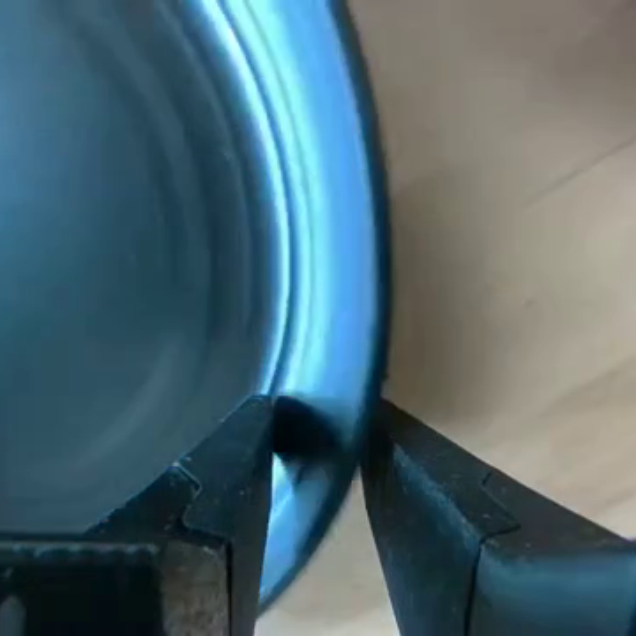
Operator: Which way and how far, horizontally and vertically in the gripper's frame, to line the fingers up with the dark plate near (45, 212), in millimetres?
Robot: It's 56 mm left and 37 mm up in the gripper's frame.
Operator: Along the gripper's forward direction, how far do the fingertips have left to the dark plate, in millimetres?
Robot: Roughly 20 mm ahead of the tips.
